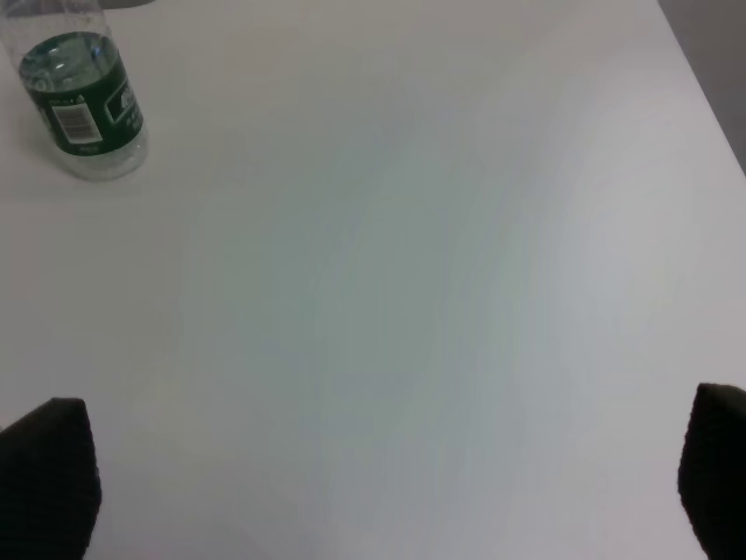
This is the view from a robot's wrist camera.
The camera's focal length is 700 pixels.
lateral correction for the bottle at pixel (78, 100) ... left
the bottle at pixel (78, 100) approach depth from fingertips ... 0.313 meters
